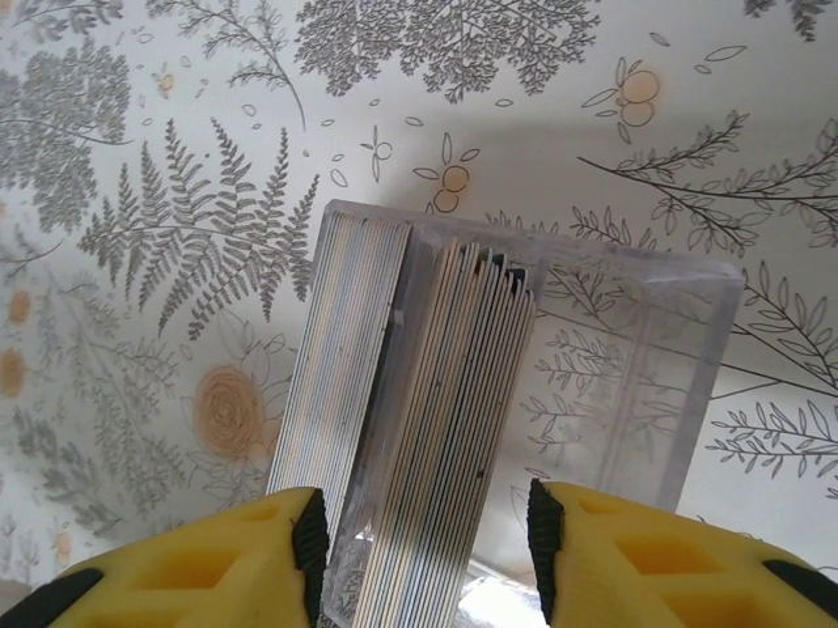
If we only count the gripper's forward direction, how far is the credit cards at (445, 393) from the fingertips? Roughly 0.026m.
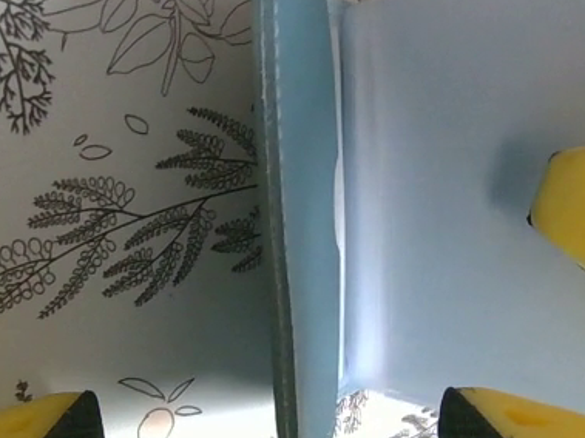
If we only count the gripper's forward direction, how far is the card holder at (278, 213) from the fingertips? Roughly 0.007m.
